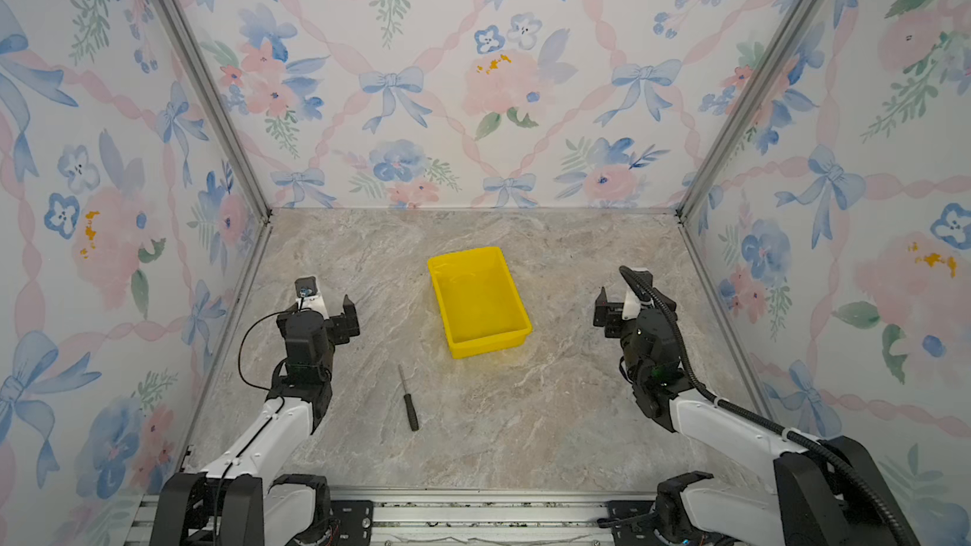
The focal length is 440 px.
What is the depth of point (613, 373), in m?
0.932
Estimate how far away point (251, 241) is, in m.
1.222
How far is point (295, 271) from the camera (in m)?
1.104
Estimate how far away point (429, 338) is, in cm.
98.3
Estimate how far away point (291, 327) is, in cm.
66.4
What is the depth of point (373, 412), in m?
0.880
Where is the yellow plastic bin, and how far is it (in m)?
(488, 315), 1.001 m
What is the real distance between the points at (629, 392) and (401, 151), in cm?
76.6
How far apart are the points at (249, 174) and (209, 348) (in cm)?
44.5
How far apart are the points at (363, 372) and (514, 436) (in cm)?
33.5
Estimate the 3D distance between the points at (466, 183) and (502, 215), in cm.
13.5
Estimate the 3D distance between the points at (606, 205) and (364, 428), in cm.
87.6
